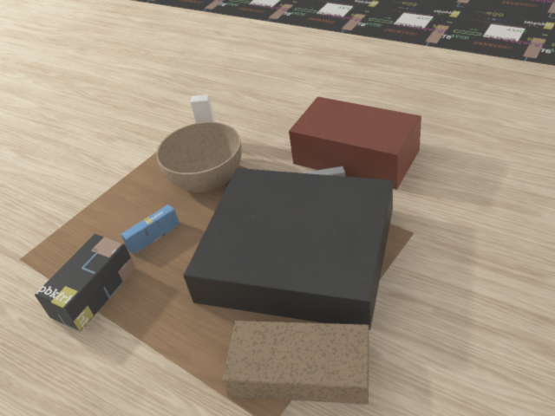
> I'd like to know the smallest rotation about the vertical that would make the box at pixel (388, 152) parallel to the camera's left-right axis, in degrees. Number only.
29
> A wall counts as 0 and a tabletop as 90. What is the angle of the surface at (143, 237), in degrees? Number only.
0
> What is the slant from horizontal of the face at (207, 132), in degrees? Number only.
81
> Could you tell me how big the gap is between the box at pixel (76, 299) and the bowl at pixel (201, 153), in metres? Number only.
0.089
